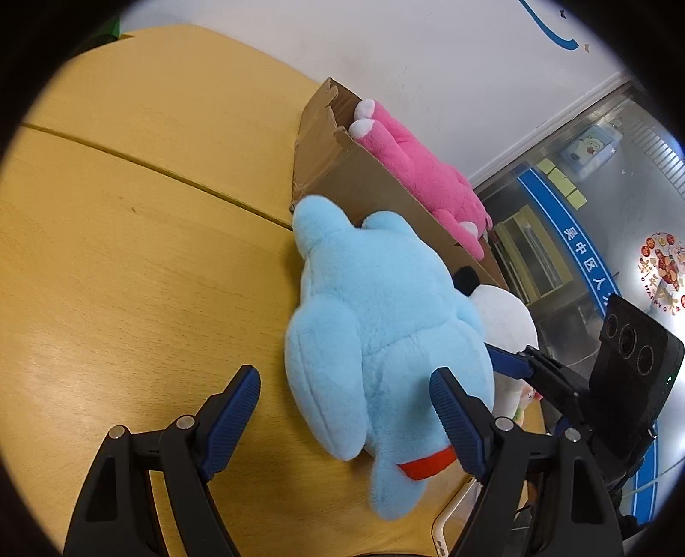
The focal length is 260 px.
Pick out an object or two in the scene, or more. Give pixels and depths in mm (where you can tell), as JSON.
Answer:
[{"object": "cardboard box", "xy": [364, 179], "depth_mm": 201}, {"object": "phone", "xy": [450, 519]}, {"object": "pink plush", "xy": [420, 166], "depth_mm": 383}, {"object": "light blue plush toy", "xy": [377, 326], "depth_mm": 134}]

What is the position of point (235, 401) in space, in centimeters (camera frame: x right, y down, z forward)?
(-3.9, 3.9, 8.7)

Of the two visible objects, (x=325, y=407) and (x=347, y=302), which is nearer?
(x=325, y=407)

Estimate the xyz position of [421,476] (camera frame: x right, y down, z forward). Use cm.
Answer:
(4.4, 9.9, 11.4)

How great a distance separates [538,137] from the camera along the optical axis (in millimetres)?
770

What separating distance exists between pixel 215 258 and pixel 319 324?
105 millimetres

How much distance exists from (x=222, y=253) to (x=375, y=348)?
0.13 m

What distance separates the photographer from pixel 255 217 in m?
0.22

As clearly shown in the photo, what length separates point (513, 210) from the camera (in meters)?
0.95

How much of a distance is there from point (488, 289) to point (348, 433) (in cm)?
20.6

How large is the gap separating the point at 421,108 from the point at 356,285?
97.6 centimetres

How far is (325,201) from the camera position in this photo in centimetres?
17.5

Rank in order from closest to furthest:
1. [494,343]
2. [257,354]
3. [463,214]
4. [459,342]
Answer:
[459,342], [257,354], [494,343], [463,214]

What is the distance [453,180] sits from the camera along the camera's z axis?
16.96 inches

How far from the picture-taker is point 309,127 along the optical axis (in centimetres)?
28.5

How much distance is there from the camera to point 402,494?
11.4cm

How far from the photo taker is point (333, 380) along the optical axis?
4.50 inches

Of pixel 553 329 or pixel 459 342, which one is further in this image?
pixel 553 329
